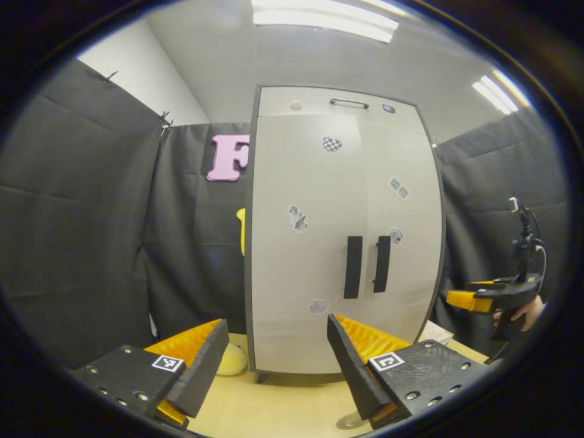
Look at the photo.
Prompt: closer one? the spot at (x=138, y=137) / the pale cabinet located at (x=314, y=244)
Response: The pale cabinet located at (x=314, y=244).

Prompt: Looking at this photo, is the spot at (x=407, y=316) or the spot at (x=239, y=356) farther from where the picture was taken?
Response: The spot at (x=239, y=356), it's more distant.

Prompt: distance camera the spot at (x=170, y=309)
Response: That's 780 millimeters.

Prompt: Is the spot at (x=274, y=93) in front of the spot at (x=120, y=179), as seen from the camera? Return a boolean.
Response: True

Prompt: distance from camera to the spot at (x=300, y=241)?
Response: The spot at (x=300, y=241) sits about 432 millimeters away.

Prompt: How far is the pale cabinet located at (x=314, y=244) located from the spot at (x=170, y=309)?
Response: Straight line: 916 millimeters.

